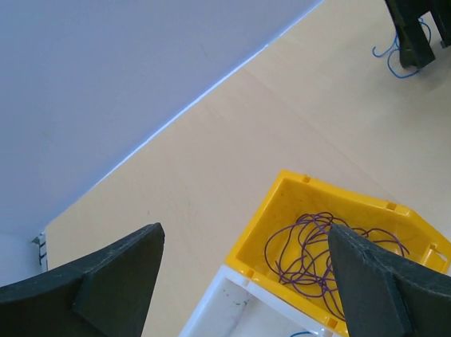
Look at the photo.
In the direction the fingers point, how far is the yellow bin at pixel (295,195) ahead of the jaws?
0.141 metres
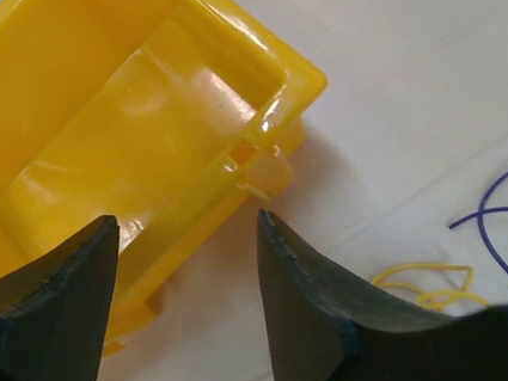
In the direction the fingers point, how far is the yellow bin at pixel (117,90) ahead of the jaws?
0.109 metres
